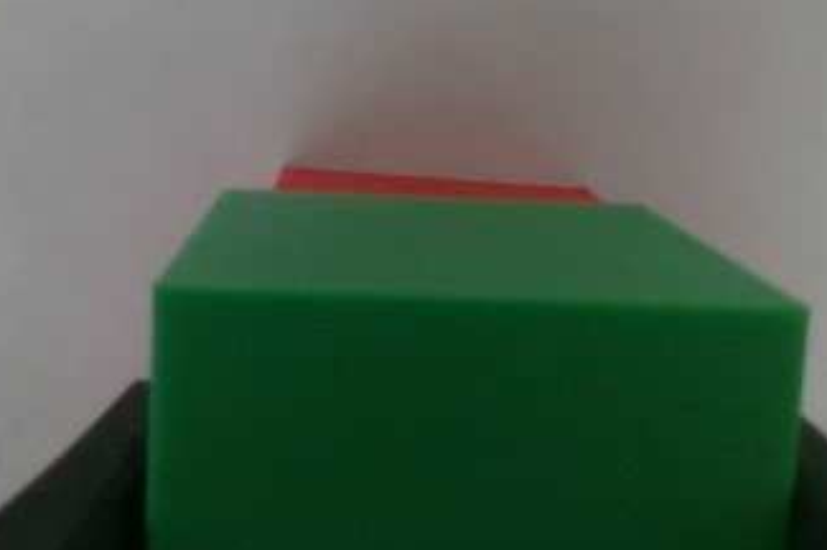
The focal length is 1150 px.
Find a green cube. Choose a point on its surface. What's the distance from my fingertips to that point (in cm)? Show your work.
Where the fingertips would meet: at (438, 470), depth ≈ 11.9 cm
Green cube: at (479, 444), depth ≈ 9.3 cm
Forward = object depth - fingertip depth = 9.3 - 11.9 = -2.6 cm
Right of the fingertips ≈ 0.2 cm
Down from the fingertips ≈ -0.9 cm
Straight-line distance = sqrt(forward^2 + right^2 + down^2) = sqrt((-2.6)^2 + 0.2^2 + (-0.9)^2) = 2.8 cm
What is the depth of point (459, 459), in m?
0.093
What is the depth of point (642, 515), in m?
0.094
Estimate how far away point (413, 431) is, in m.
0.093
